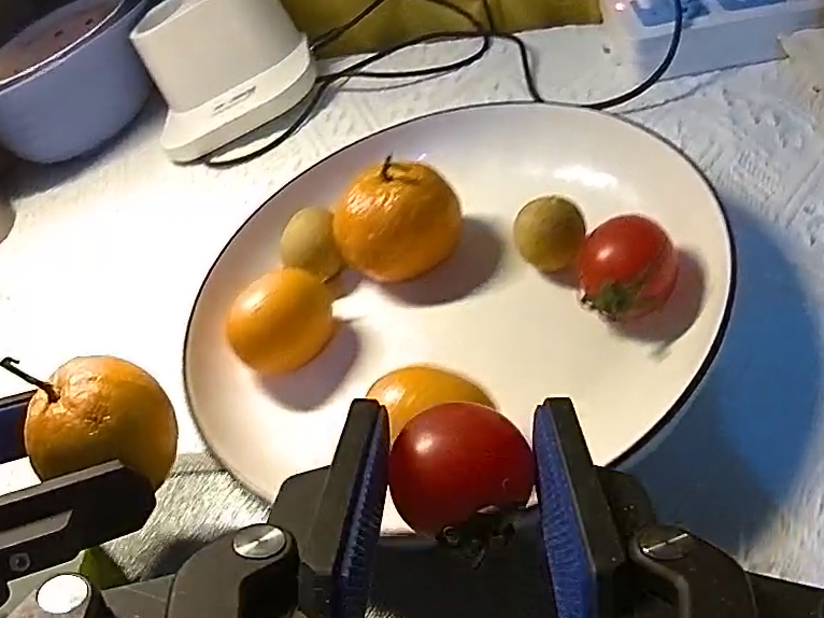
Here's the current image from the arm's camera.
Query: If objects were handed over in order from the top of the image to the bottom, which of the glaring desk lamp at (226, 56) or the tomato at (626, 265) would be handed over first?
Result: the glaring desk lamp
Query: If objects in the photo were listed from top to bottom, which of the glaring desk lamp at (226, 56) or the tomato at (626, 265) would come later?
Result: the tomato
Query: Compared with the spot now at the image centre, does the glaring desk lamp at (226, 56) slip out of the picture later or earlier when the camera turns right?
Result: earlier
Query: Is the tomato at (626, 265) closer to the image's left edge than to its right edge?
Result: no
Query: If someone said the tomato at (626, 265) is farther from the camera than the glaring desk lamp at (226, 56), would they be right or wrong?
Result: wrong
